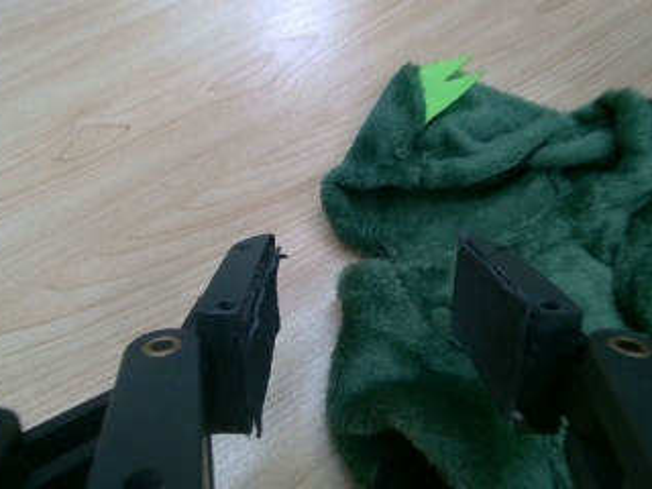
I need to know which of the surface at <528, 249> and the surface at <536, 115> is farther from the camera.
surface at <536, 115>
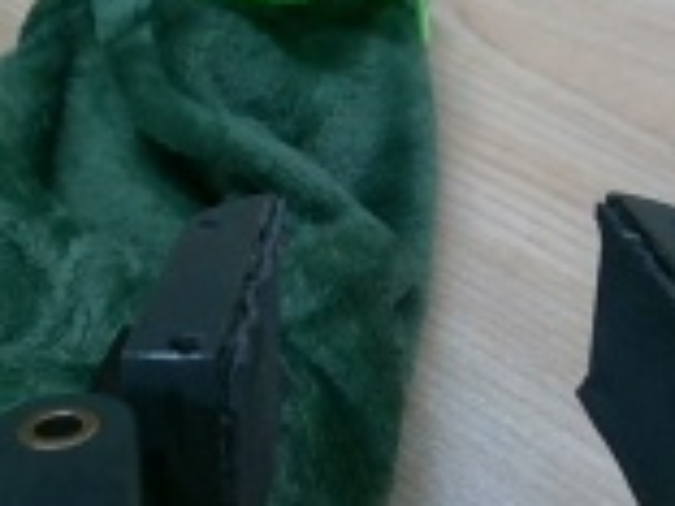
I need to know which of the surface at <625, 387> and the surface at <214, 175> is farther from the camera.
surface at <214, 175>
